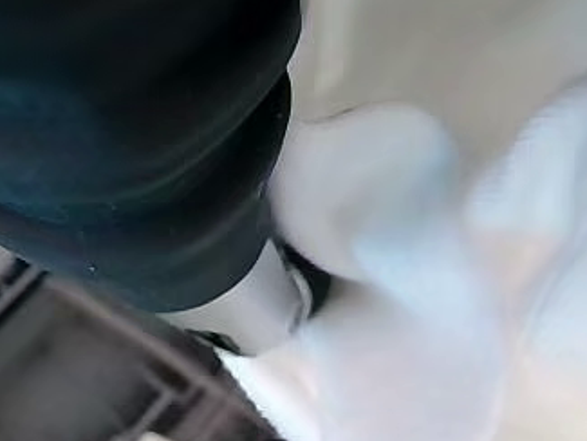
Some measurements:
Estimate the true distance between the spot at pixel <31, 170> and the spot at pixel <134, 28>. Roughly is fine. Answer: 2 cm
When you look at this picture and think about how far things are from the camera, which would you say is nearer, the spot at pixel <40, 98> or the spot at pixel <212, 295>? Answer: the spot at pixel <40, 98>
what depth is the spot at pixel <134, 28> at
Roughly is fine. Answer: 6 cm
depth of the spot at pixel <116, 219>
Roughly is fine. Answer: 7 cm
